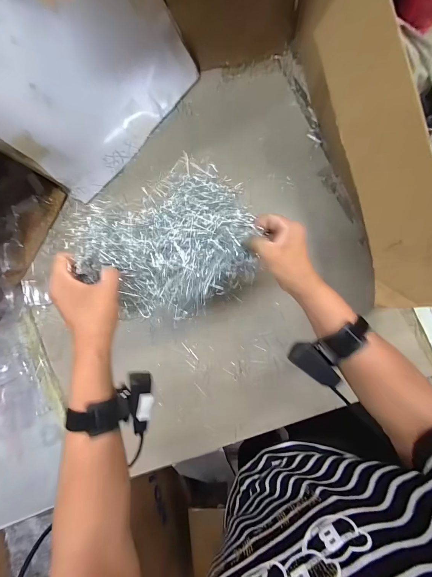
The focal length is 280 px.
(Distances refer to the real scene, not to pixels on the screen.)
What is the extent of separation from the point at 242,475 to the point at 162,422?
0.695ft

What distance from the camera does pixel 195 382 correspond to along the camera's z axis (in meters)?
0.572

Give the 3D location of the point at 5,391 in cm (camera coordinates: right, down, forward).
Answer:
(-49.1, 24.1, 62.1)

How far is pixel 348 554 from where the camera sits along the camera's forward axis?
0.698 ft

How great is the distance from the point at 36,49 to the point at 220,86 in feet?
1.096

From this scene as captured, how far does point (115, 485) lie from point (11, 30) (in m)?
0.685

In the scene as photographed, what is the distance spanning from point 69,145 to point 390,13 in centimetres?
56.4

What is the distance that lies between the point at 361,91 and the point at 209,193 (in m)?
0.202

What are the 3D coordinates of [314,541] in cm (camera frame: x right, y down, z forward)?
(8.4, 21.9, 23.4)

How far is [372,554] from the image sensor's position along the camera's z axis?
0.207 meters

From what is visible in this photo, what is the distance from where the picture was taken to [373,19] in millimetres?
294

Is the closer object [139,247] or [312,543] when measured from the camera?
[312,543]

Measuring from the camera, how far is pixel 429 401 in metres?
0.307

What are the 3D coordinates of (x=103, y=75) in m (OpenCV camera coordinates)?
(-0.214, -0.401, 0.527)

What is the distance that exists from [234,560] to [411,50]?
2.097 ft

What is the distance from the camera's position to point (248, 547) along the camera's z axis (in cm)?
26.5

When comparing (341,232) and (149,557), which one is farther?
(149,557)

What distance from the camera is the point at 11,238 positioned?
0.590m

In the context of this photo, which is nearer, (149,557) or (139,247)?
(139,247)

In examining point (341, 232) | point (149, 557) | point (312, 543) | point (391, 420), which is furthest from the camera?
point (149, 557)

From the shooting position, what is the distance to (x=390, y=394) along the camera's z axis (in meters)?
0.325

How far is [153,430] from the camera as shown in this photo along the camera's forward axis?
59.1 centimetres

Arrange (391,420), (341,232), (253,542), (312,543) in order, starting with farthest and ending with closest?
(341,232) → (391,420) → (253,542) → (312,543)
